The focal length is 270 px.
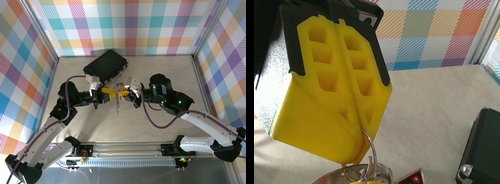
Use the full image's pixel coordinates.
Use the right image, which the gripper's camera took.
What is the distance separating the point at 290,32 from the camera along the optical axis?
10.7 centimetres

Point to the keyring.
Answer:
(372, 146)

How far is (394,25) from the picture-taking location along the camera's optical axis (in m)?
0.760

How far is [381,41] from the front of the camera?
78.2 centimetres

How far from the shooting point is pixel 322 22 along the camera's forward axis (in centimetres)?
12.0

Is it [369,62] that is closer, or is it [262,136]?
[369,62]

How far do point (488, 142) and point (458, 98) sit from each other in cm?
21.7

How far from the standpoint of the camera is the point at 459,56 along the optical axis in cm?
92.6

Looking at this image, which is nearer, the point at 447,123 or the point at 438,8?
the point at 447,123

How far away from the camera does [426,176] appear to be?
1.743 feet

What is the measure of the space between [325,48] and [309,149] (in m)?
0.043

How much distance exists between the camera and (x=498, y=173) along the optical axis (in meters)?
0.484

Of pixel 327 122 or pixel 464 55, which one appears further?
pixel 464 55

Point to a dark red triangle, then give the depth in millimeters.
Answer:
(413, 182), 510 millimeters

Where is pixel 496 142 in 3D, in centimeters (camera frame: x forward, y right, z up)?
(54.1, 24.0, -10.0)

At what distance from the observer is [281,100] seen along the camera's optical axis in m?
0.101

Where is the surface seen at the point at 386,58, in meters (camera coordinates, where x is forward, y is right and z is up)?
(0.833, 0.027, 0.103)

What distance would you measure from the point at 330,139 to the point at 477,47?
88.7 cm

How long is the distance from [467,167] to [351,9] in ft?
1.406
